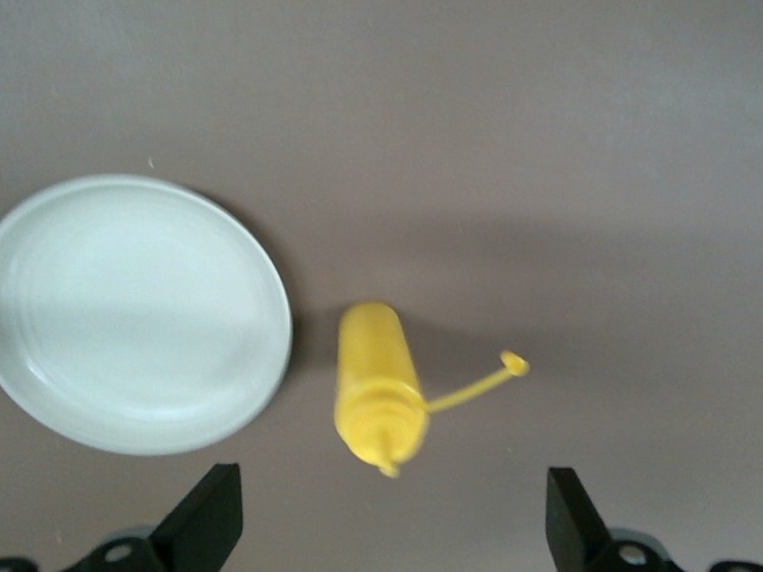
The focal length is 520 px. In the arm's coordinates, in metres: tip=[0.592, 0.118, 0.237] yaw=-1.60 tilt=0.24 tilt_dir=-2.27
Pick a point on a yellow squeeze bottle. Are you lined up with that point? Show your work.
Yellow squeeze bottle: pixel (381, 407)
Going straight down, the gripper lands at: (356, 287)
Gap right in the picture ~ 0.004 m
Gap up in the picture ~ -0.029 m
Picture right, in the arm's axes = (cos(yaw), sin(yaw)) = (cos(-1.60), sin(-1.60)) = (-0.029, -1.000)
Picture up, in the arm's axes = (-sin(yaw), cos(yaw)) = (1.000, -0.029)
Move = gap right * picture right + gap up * picture up = 0.004 * (-0.029, -1.000) + (-0.029) * (1.000, -0.029) = (-0.029, -0.003) m
Target = tip + move = (0.592, 0.118) + (-0.029, -0.003) = (0.563, 0.115) m
Distance to move = sqrt((-0.029)**2 + (-0.003)**2) = 0.029 m
Lined up (within 0.02 m)? 0.029 >= 0.02, so no
